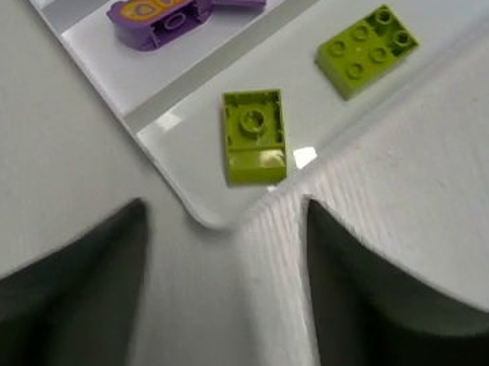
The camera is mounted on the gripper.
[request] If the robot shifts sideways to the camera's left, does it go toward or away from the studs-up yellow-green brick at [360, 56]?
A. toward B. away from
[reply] B
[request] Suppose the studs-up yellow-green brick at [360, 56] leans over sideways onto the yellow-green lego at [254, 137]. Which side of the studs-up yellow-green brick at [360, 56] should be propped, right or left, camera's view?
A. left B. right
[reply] A
